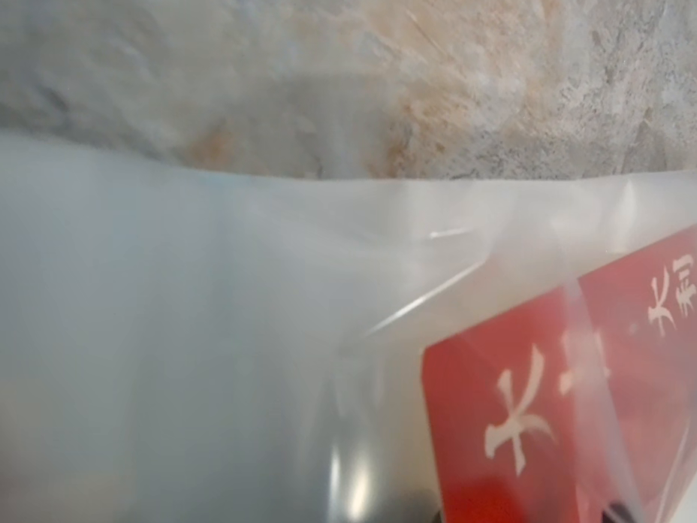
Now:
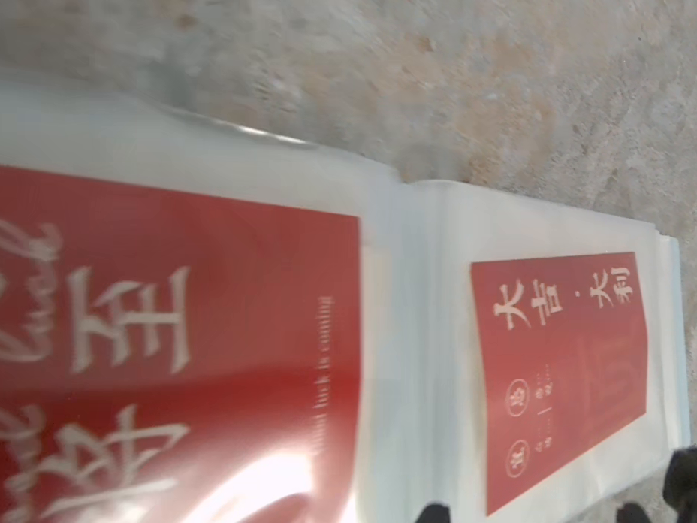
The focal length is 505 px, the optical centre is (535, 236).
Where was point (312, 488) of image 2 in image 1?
out of view
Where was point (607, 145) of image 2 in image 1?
[638, 68]
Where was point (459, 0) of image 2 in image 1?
out of view
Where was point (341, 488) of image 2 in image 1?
out of view
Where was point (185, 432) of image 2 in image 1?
out of view
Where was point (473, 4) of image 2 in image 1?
out of view
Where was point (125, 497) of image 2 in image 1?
out of view
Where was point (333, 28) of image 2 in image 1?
out of view
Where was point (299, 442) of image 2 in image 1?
out of view
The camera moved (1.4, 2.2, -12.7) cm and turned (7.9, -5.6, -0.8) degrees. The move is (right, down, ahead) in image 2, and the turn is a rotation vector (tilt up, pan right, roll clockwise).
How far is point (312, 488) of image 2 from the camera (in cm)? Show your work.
In image 1: out of view, so can't triangulate
Depth by eye: about 14.0 cm
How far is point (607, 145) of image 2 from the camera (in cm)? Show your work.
In image 1: (638, 68)
Lens distortion: small, but non-square pixels can throw off triangulation
Depth by eye: about 32.9 cm
